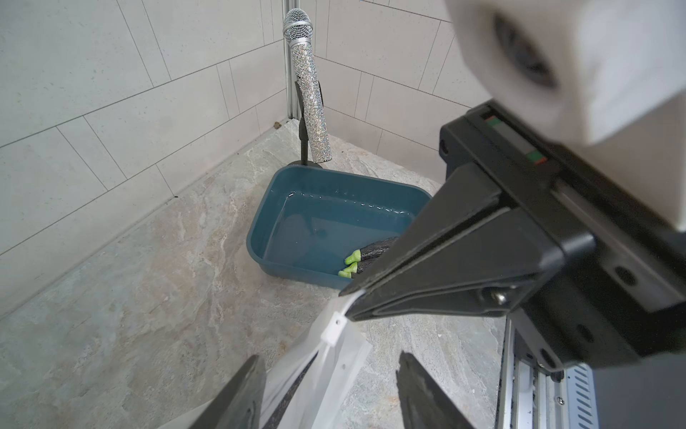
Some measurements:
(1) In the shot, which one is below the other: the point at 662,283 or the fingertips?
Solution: In the shot, the fingertips are below the point at 662,283.
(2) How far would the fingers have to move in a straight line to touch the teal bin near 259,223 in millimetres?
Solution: Around 383 mm to the teal bin near 259,223.
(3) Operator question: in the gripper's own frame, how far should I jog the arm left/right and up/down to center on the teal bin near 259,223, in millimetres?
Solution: Move the gripper 137 mm left and 113 mm down.
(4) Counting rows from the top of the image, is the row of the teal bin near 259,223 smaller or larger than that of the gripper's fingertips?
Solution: The row number is smaller for the teal bin near 259,223.
